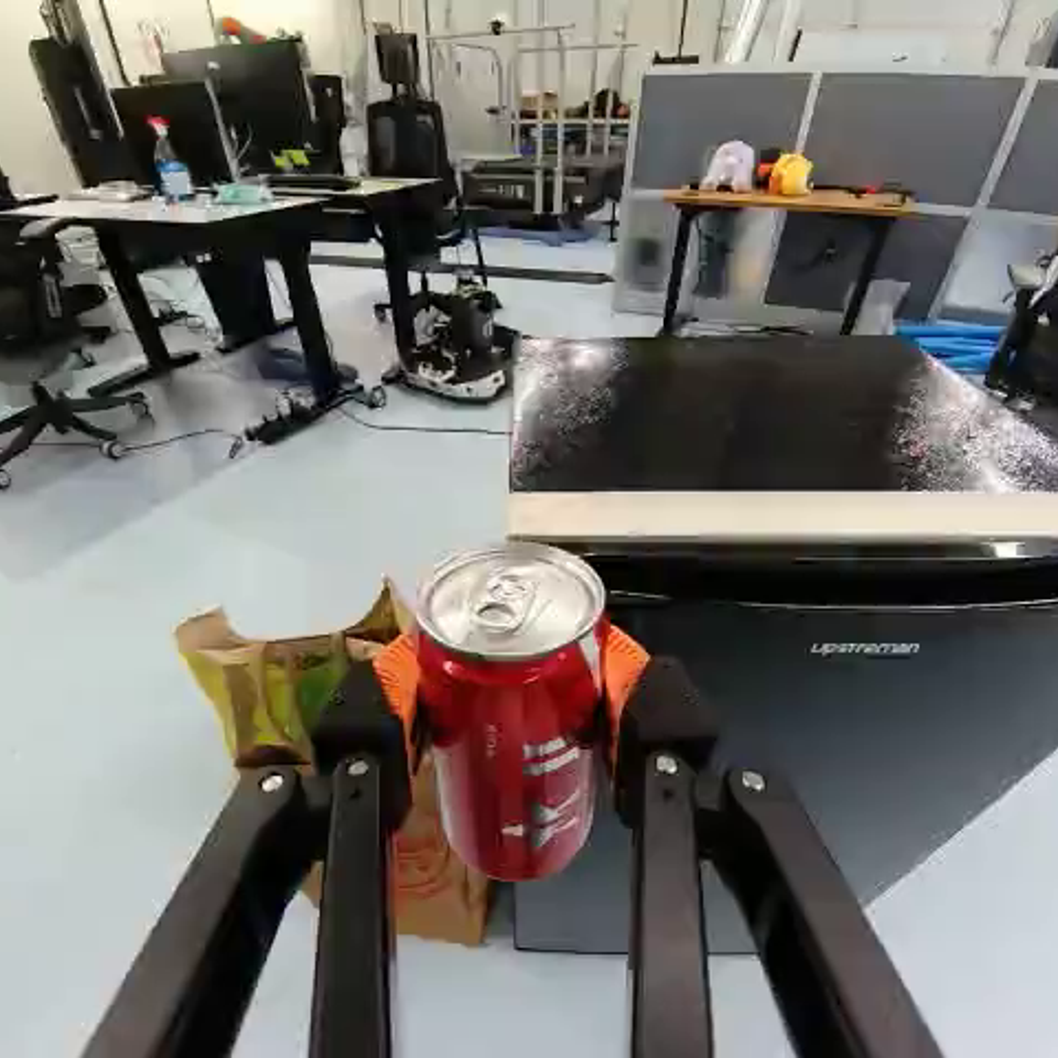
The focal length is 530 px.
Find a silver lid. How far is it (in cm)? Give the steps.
Location: (514, 600)
Opposite edges: (419, 601), (602, 601)
Apparent size = 602 − 419 = 183 px
True size ≈ 4.9 cm
Depth = focal length × true size ÷ apparent size = 530 × 4.9 ÷ 183 = 14.2 cm
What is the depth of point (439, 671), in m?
0.132
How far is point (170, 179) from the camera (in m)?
1.749
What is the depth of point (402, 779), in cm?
13.6
